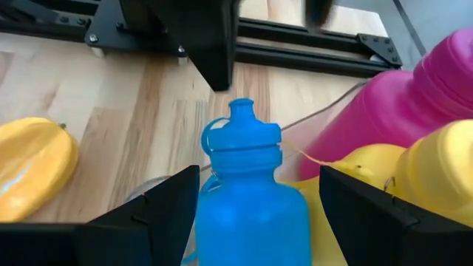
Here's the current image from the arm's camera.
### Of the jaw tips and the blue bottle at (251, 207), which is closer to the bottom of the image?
The blue bottle at (251, 207)

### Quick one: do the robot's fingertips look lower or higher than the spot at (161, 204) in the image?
Higher

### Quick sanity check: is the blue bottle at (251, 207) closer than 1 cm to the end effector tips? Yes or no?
No

